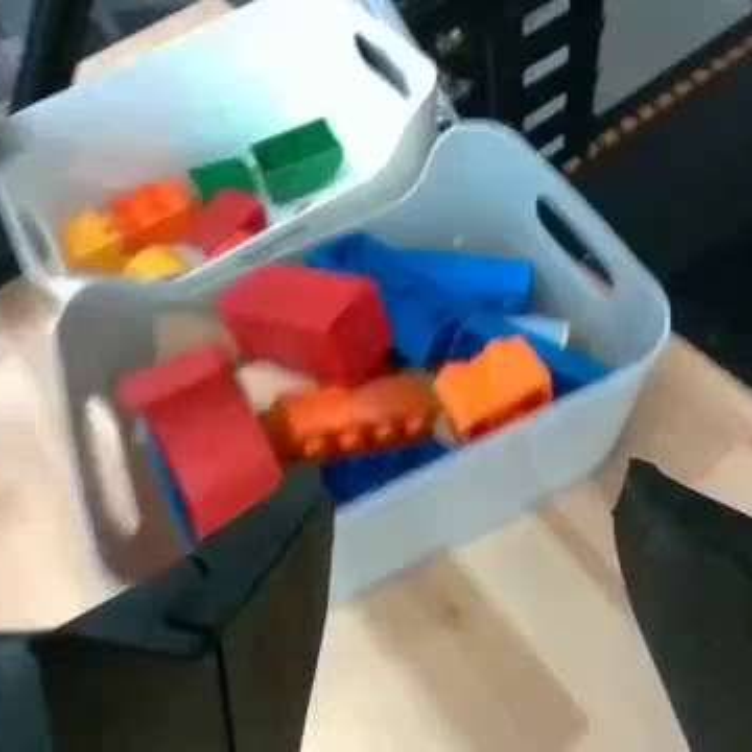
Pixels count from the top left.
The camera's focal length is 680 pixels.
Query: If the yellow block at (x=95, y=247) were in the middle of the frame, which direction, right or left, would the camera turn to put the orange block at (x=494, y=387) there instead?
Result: right
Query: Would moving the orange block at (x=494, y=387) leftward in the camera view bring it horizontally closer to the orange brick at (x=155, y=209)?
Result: yes
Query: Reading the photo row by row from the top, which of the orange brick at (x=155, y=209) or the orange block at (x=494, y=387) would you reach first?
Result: the orange brick
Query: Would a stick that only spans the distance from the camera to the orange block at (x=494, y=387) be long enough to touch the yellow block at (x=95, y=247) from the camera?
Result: no
